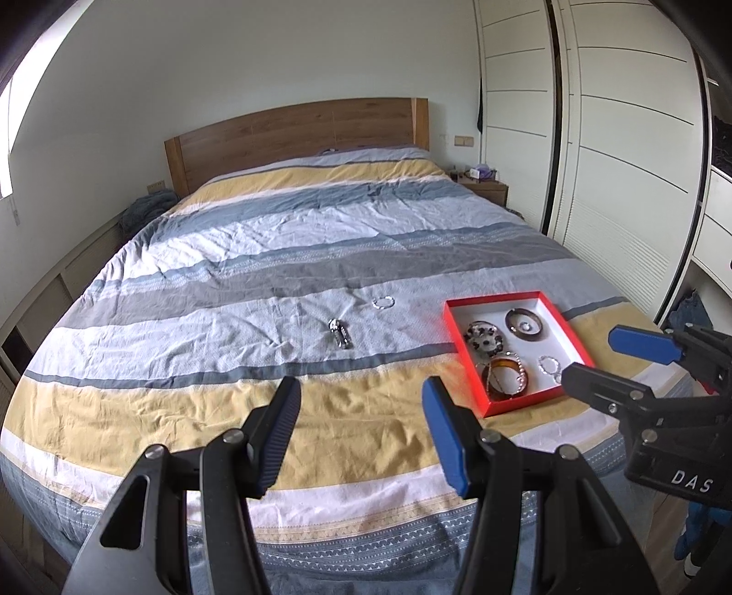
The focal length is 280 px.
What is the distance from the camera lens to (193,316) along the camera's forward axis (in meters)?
0.516

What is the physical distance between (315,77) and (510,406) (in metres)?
2.038

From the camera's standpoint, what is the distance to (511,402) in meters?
0.303

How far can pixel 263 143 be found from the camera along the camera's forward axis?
1.555 meters

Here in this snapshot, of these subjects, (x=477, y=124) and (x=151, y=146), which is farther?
(x=477, y=124)

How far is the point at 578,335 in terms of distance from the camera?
15.83 inches

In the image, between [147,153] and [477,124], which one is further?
[477,124]

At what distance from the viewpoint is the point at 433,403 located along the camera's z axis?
107 mm

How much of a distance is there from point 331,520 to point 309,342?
0.285 metres

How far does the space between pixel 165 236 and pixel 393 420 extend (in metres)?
1.230

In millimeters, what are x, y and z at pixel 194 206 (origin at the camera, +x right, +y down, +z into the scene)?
(-907, -549, 1254)

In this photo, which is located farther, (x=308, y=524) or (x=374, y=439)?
(x=374, y=439)

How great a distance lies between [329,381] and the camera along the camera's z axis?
38.9cm

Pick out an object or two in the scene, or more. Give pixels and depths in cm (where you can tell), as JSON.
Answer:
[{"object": "striped yellow-grey-white bedspread", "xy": [274, 256], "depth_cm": 71.6}, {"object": "thin silver open ring", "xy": [382, 302]}, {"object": "small silver chain bracelet", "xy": [549, 365]}, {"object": "dark bangle", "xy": [524, 324]}, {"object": "dark beaded bracelet", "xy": [483, 338]}, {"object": "amber bangle", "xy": [503, 384]}]

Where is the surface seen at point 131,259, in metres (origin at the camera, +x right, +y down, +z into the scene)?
(-0.908, -0.190, 0.816)

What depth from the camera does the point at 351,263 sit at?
650 millimetres

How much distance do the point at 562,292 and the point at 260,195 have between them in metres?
1.334

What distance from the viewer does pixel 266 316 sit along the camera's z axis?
50.9cm
